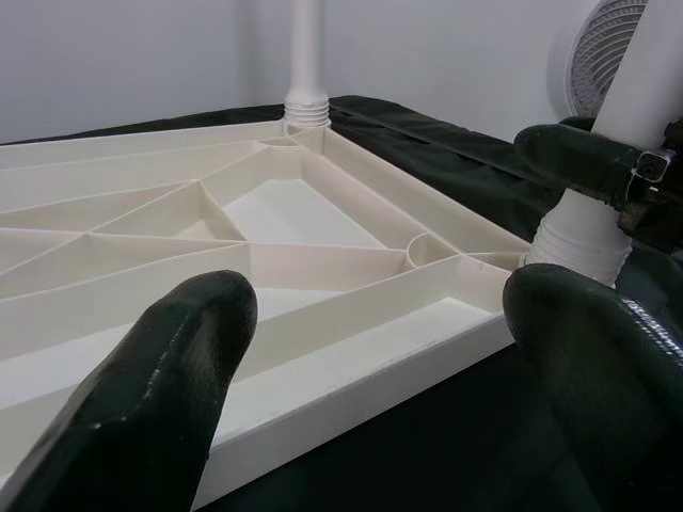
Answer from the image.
For point (209, 442) versus point (187, 176), the deeper object is point (187, 176).
For point (348, 178) versus point (449, 264), the deeper object is point (348, 178).
For point (66, 317) versus point (543, 294), the deeper object is point (66, 317).
Point (209, 442) and point (543, 294) sit about 2.7 in from each other.
Point (144, 134) lies at roughly 13.8 in from the camera.
The actual distance between point (348, 178) and point (449, 264) is close to 5.2 in.
